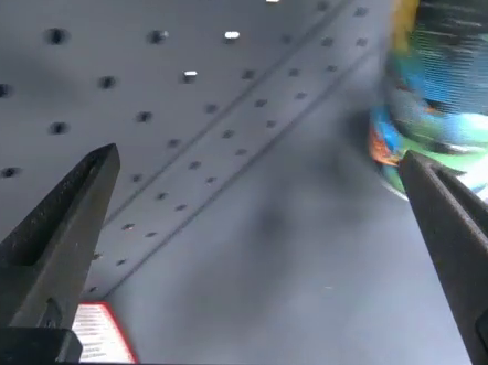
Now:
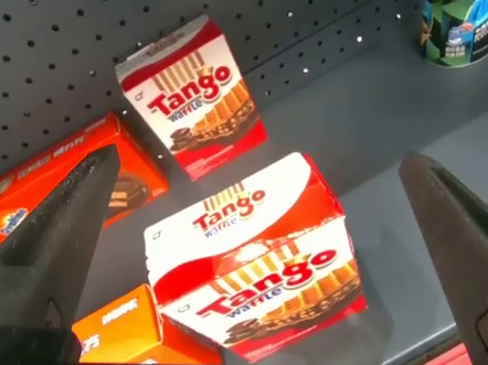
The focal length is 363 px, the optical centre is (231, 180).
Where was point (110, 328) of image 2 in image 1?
out of view
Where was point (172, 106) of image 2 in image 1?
out of view
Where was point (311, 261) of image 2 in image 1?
out of view
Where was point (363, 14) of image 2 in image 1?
[268, 83]
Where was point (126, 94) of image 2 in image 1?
out of view
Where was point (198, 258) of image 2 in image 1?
out of view
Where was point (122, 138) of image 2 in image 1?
out of view
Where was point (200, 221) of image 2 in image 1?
out of view
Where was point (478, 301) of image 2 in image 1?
on the gripper
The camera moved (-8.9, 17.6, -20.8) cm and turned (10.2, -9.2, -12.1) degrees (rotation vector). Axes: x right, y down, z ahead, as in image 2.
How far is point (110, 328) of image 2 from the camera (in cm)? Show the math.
Match in image 1: out of view, so can't triangulate
Depth ≈ 21.1 cm
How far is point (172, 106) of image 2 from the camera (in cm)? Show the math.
Match in image 1: out of view, so can't triangulate
Depth ≈ 33.1 cm
